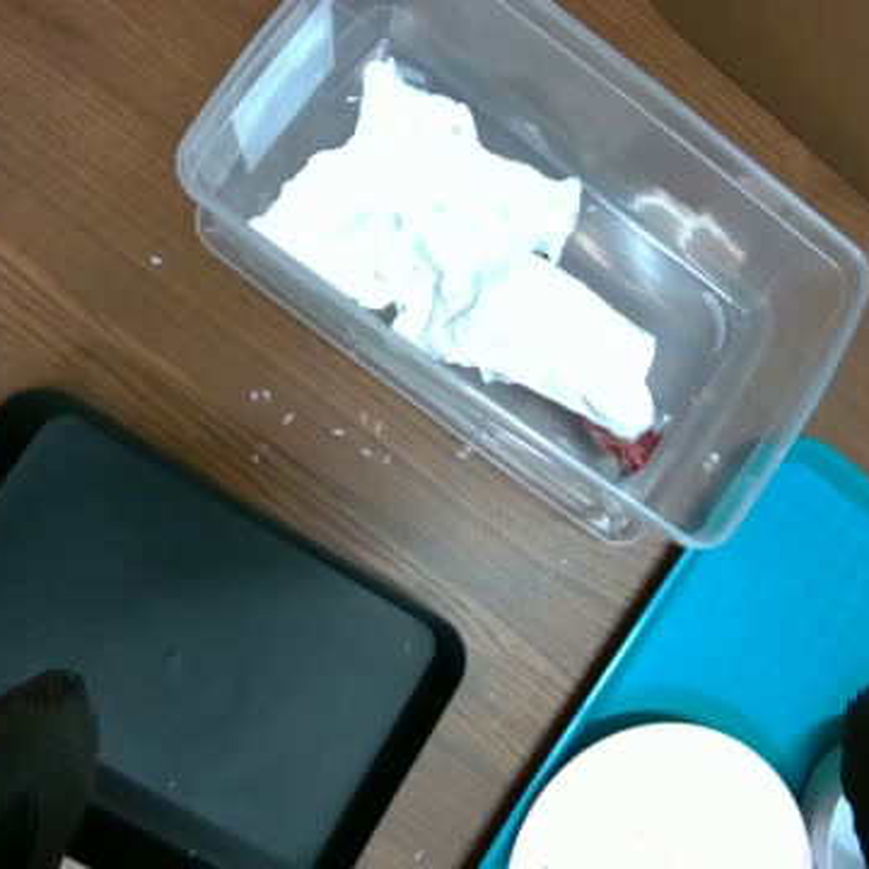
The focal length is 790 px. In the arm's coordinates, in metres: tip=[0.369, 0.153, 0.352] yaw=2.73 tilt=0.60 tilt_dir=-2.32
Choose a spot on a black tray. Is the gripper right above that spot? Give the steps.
Black tray: pixel (80, 563)
Spot straight below the gripper: (332, 558)
Gap right in the image ≈ -0.133 m
Gap up in the image ≈ -0.003 m
Image right, in the arm's axes = (cos(yaw), sin(yaw)) = (cos(2.73), sin(2.73)) = (-0.916, 0.400)
Image up, in the arm's axes = (-sin(yaw), cos(yaw)) = (-0.400, -0.916)
Move = gap right · image right + gap up · image up = -0.133 · (-0.916, 0.400) + (-0.003) · (-0.400, -0.916) = (0.123, -0.050) m
New position = tip + move = (0.369, 0.153) + (0.123, -0.050) = (0.492, 0.103) m
Length of the move = √(0.123² + (-0.050)²) = 0.133 m
Lined up (within 0.02 m)? 0.133 ≥ 0.02, so no
